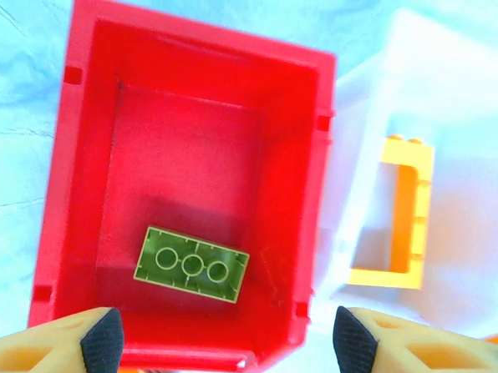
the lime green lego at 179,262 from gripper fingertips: 4.2 inches.
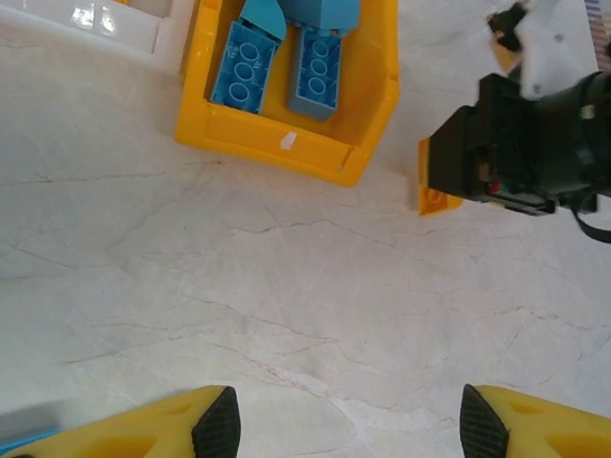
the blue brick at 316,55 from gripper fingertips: 10.9 inches.
